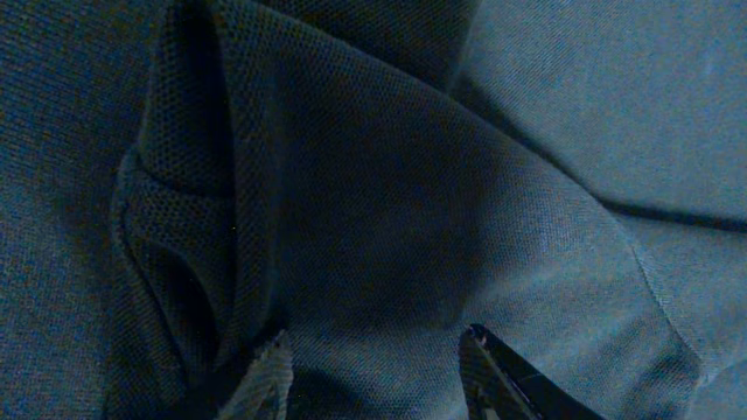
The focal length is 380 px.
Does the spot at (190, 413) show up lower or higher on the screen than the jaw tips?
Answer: lower
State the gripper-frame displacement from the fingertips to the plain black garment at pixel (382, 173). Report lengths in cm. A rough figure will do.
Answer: 0 centimeters to the right, 4 centimeters up and 2 centimeters forward
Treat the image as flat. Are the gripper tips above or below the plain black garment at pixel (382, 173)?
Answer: below
